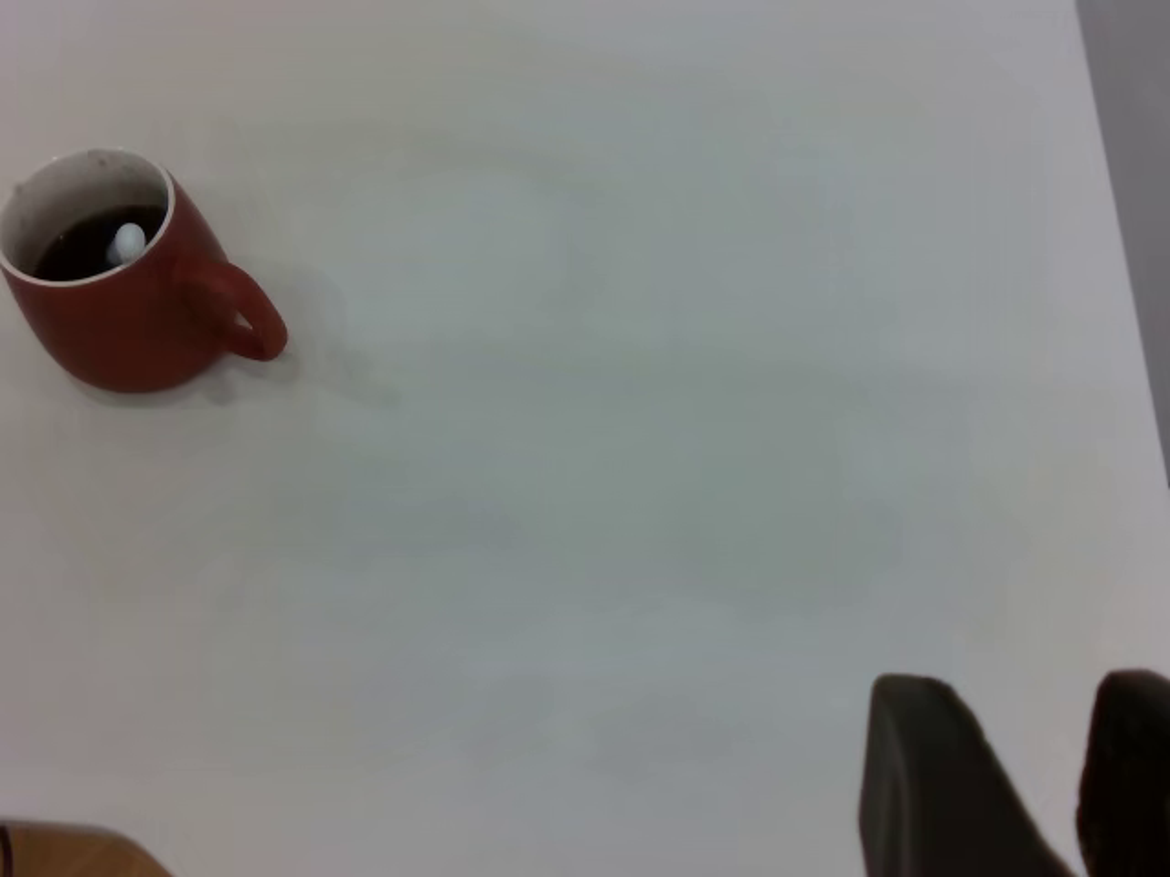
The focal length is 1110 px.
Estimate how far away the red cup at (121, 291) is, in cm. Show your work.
True span ≈ 9.7 cm
Edges: (48, 349), (207, 223)
Apparent span = √((207 - 48)² + (349 - 223)²) = 203 px
Depth = focal length · true span / apparent span = 1110 · 9.7 / 203 = 53.0 cm
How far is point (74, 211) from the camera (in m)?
0.546
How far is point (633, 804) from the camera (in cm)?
46.0
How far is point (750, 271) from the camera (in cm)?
59.5
